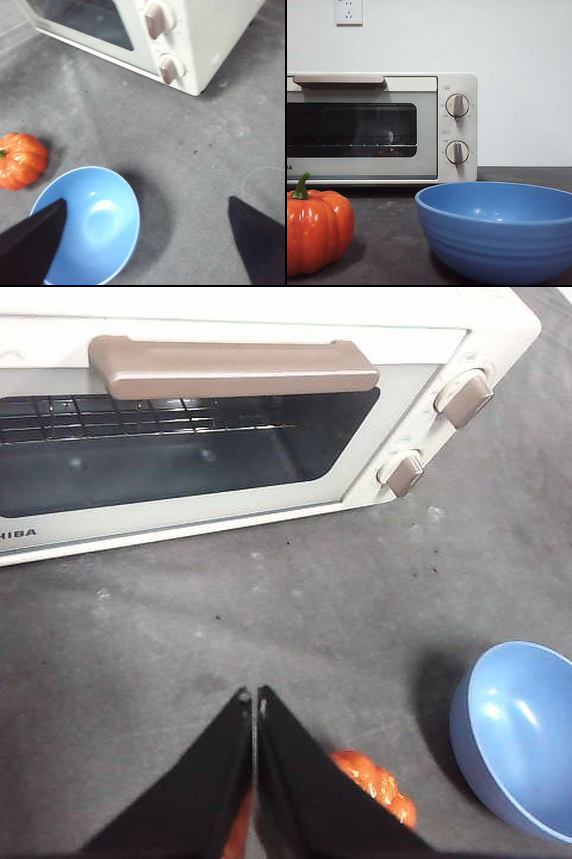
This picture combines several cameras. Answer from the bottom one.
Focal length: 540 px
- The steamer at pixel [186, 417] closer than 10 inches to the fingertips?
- No.
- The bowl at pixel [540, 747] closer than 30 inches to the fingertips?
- Yes.
